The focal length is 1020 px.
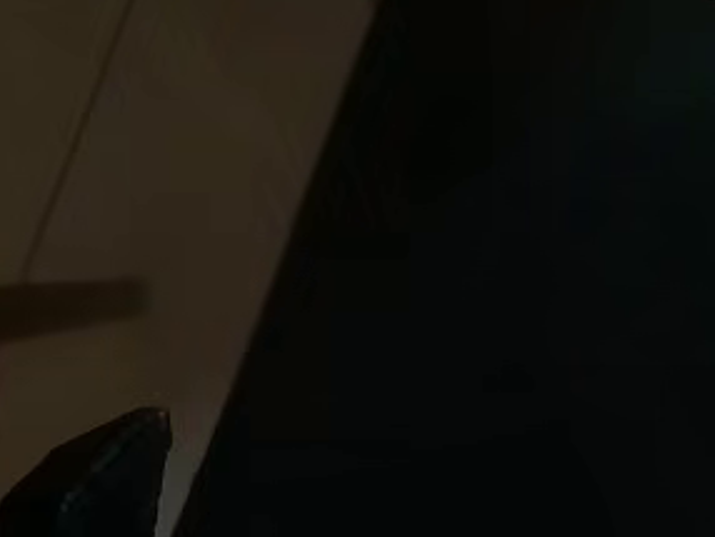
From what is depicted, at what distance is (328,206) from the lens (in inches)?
26.82

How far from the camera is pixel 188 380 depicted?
686 mm

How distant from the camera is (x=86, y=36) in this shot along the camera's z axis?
773mm

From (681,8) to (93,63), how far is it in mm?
413

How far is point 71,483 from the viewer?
8.8 centimetres

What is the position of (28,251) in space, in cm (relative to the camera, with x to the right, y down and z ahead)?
(-23.4, -1.1, 74.7)

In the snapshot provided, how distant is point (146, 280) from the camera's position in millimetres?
710

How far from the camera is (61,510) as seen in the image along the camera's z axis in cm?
8.4

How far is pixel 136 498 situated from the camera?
10.2 cm

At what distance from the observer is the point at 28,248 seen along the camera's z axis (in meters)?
0.748

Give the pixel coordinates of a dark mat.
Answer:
(711, 256)

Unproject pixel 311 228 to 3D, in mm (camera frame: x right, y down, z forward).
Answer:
(-30, -25, 681)
